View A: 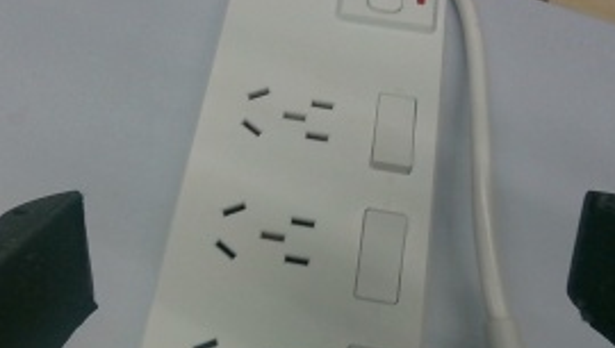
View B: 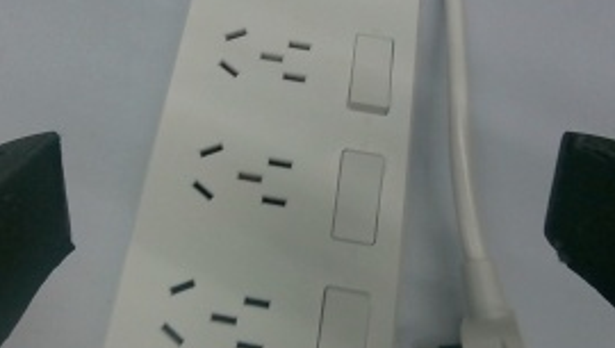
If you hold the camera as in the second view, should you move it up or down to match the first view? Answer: up
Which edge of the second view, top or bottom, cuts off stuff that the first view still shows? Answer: top
